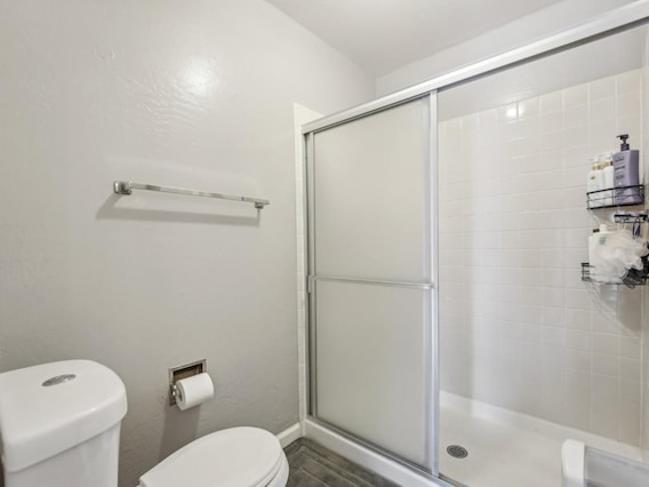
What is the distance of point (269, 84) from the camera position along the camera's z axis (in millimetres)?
1728

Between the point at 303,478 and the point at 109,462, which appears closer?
the point at 109,462

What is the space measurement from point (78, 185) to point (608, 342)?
248 centimetres

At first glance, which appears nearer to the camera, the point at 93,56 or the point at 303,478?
the point at 93,56

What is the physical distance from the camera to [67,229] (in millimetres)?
1111

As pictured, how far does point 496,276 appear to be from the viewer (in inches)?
79.2

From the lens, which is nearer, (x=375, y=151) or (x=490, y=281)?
(x=375, y=151)

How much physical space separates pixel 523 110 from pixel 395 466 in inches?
81.3

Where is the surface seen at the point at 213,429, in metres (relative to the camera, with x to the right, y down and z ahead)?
(-0.50, 0.84, 1.48)

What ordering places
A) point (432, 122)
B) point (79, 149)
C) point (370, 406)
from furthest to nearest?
point (370, 406) → point (432, 122) → point (79, 149)

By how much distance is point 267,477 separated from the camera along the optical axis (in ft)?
3.44

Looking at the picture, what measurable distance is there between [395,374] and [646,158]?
1.47 m

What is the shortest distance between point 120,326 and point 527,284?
209cm

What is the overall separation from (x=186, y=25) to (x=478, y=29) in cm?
168

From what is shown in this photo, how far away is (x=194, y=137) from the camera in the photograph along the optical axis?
143 cm

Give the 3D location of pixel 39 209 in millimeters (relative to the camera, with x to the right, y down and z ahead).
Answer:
(-902, -107, 1060)

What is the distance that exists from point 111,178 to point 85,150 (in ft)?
0.38

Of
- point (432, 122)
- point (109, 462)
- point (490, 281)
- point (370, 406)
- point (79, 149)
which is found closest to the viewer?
point (109, 462)

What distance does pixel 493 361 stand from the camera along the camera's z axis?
2.03 m

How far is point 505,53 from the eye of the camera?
1151 millimetres

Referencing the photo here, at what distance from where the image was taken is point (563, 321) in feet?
5.78

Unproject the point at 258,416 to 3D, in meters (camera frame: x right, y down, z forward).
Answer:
(-0.33, 0.89, 1.66)

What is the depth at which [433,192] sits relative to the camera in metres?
1.35
